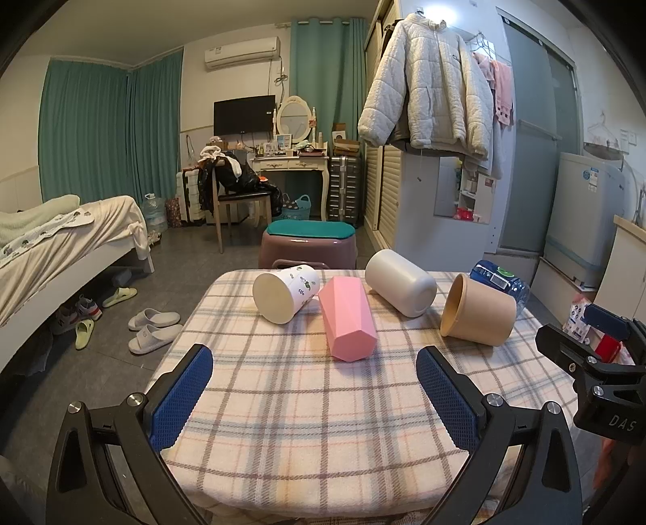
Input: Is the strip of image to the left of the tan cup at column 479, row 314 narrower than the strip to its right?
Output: no
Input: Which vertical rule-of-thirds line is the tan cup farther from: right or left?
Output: left
